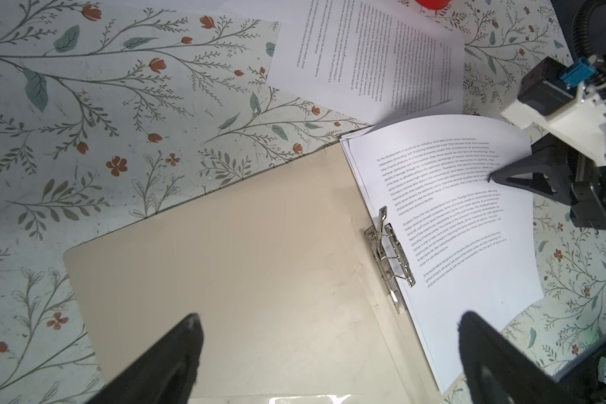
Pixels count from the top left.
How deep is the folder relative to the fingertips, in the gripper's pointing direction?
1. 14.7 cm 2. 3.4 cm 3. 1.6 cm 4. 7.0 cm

1. 14.7 cm

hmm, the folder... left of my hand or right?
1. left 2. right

1. left

